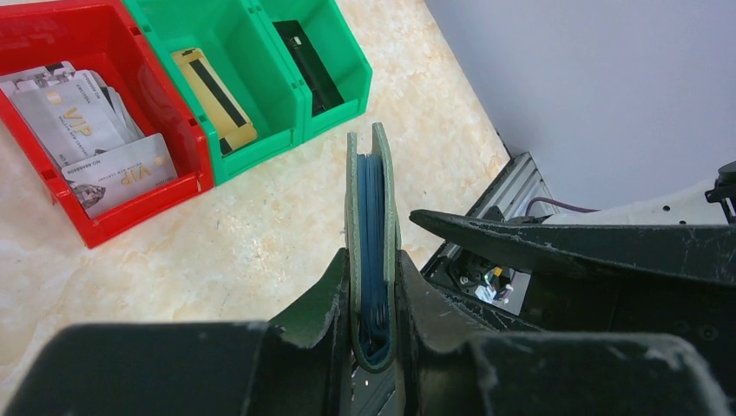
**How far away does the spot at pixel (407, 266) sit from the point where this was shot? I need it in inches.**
4.9

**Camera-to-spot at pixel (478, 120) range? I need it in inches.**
30.1

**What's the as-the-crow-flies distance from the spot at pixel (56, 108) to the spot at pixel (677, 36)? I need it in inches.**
32.6

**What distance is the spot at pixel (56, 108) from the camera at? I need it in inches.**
12.6

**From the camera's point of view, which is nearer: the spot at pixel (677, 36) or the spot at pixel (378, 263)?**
spot at pixel (378, 263)

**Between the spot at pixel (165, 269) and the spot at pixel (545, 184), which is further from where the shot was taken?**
spot at pixel (545, 184)

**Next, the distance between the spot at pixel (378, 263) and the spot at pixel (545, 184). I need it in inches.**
33.9

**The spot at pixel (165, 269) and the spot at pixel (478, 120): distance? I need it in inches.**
24.7

